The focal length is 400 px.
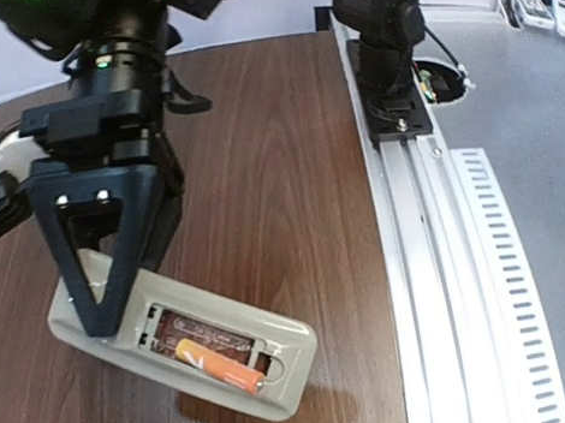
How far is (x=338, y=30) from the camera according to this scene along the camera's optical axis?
554 millimetres

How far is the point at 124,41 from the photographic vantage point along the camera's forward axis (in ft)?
0.654

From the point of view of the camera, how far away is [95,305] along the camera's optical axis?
166mm

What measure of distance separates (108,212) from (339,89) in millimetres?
355

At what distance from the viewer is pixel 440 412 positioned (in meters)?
0.249

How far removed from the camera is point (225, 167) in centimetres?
41.6

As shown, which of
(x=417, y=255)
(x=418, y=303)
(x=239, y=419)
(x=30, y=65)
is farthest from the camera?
(x=30, y=65)

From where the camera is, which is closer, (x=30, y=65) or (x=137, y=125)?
(x=137, y=125)

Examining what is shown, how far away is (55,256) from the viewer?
0.548ft

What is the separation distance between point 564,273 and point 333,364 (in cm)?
21.8

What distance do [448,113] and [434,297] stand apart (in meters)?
0.224

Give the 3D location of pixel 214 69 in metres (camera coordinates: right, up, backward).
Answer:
(-0.094, 0.198, -0.535)

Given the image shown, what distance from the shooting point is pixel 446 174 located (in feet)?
1.217

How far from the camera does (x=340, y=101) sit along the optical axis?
0.455 m

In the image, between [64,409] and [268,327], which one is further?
[64,409]

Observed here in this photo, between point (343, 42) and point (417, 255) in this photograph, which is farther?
point (343, 42)

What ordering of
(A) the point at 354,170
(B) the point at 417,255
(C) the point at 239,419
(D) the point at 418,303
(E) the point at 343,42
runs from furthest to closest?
(E) the point at 343,42, (A) the point at 354,170, (B) the point at 417,255, (D) the point at 418,303, (C) the point at 239,419

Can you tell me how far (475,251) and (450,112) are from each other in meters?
0.180

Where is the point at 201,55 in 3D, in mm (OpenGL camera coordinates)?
(-120, 231, -563)

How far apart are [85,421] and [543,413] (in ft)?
1.189

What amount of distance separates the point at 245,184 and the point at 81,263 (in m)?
0.239

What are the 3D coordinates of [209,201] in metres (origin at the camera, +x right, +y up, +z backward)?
(-0.071, 0.010, -0.392)

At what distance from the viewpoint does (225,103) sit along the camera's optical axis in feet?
1.579
